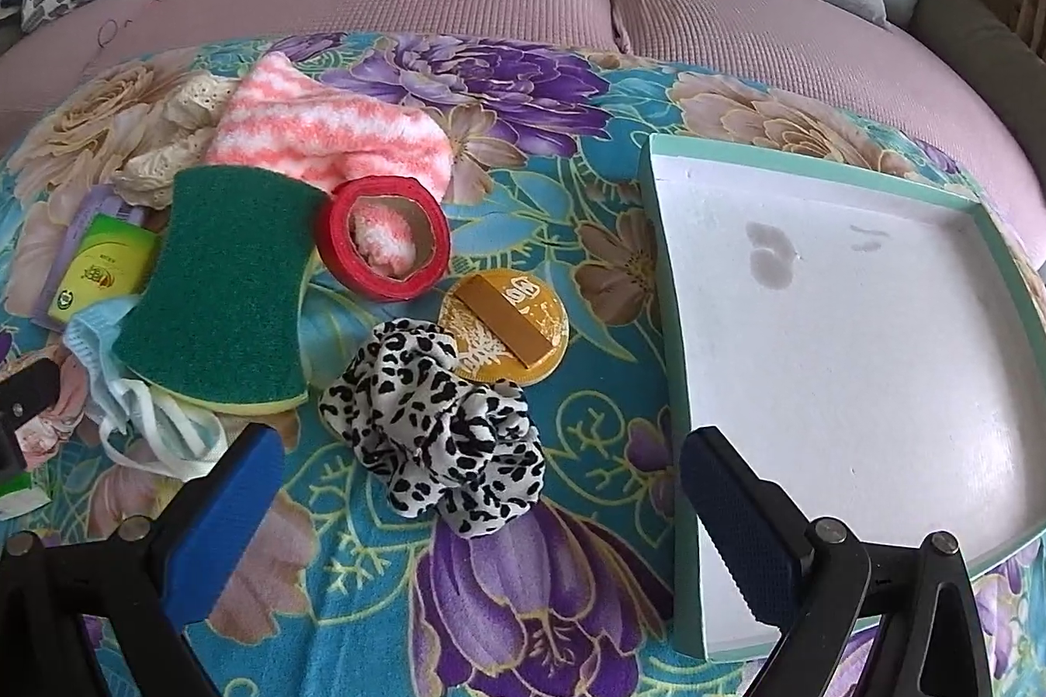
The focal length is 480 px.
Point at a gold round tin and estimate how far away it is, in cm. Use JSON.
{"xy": [503, 323], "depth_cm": 17.6}
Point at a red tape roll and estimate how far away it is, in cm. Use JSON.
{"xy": [385, 237], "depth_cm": 20.8}
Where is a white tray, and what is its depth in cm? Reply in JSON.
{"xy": [857, 362], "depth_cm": 17.3}
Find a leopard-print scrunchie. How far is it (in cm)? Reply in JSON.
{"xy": [447, 431], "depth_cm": 12.8}
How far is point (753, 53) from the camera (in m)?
0.38
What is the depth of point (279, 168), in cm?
21.4
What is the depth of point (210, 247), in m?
0.16
